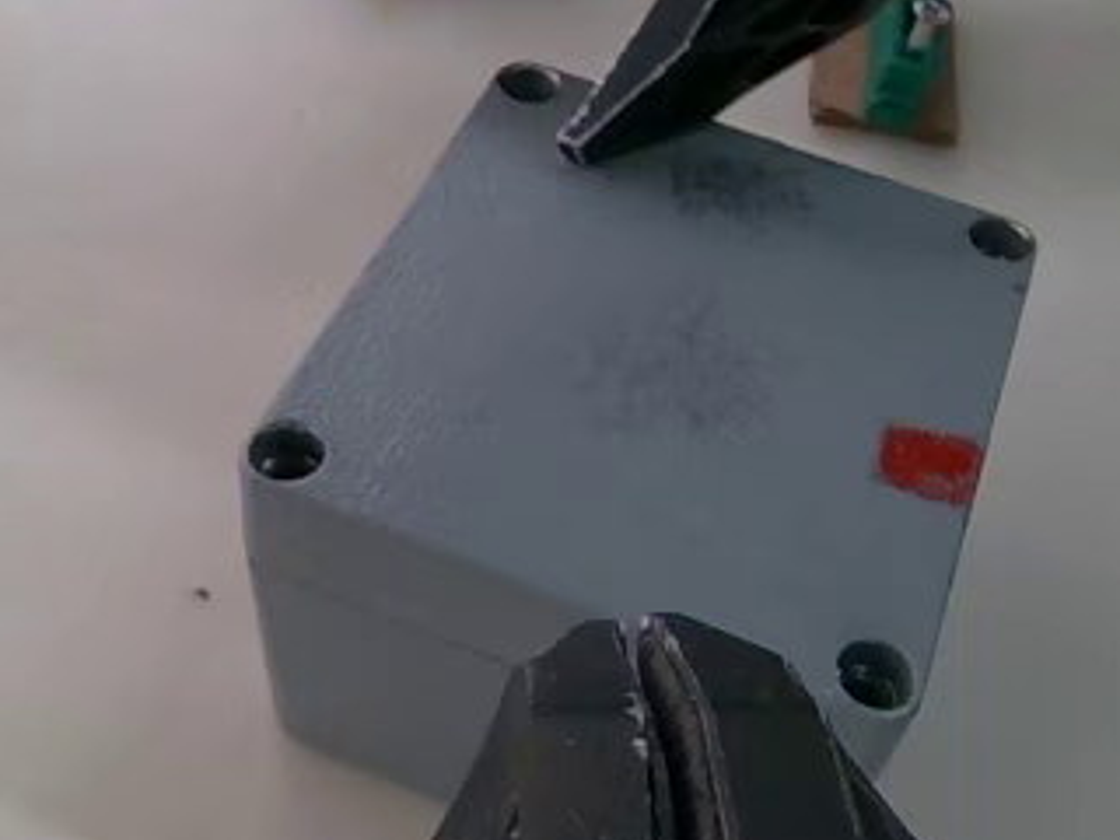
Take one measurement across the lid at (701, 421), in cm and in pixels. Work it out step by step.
Real span ≈ 6.8 cm
Edge pixels: (344, 308), (968, 506)
Span in the image = √((968 - 344)² + (506 - 308)²) = 655 px
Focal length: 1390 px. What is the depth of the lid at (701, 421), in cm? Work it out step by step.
Distance from the camera = focal length × real span / span in the image = 1390 × 6.8 / 655 = 14.4 cm
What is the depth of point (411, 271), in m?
0.15
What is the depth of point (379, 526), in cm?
13.2
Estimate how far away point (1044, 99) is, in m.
0.28
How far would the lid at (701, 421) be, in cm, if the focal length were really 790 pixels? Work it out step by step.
Distance from the camera = focal length × real span / span in the image = 790 × 6.8 / 655 = 8.2 cm
